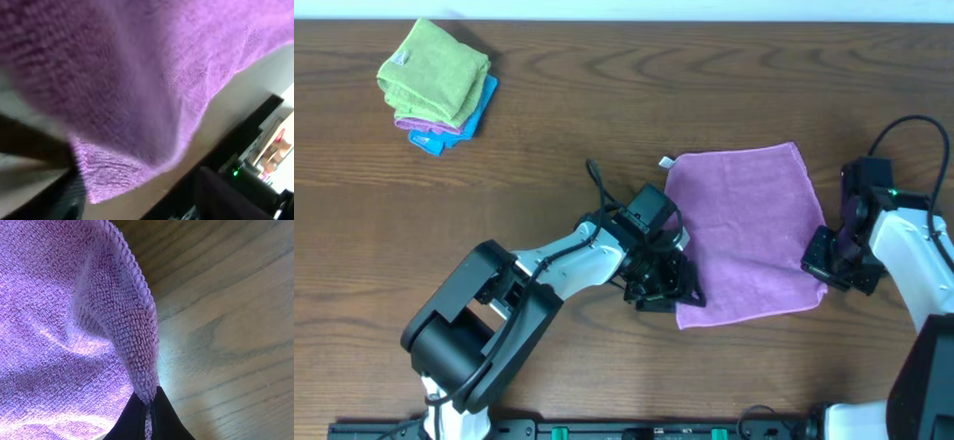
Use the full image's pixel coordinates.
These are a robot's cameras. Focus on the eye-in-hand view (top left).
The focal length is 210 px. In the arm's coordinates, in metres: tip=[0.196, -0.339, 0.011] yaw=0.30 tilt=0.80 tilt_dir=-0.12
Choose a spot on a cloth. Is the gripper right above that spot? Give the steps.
Cloth: pixel (125, 56)
Where the gripper would land: (123, 164)
Offset right in the picture ≈ 0.009 m
Offset up in the picture ≈ 0.052 m
Picture right, in the arm's axes = (cos(yaw), sin(yaw)) = (cos(0.30), sin(0.30)) = (0.955, 0.296)
Picture up, in the arm's axes = (-sin(yaw), cos(yaw)) = (-0.296, 0.955)
Move = offset right · picture right + offset up · picture up = 0.009 · (0.955, 0.296) + 0.052 · (-0.296, 0.955) = (-0.007, 0.052) m
Goal = tip + move = (0.196, -0.339) + (-0.007, 0.052) = (0.189, -0.287) m
Length of the move = √((-0.007)² + 0.052²) = 0.052 m
Lined up (within 0.02 m)? 0.052 ≥ 0.02, so no
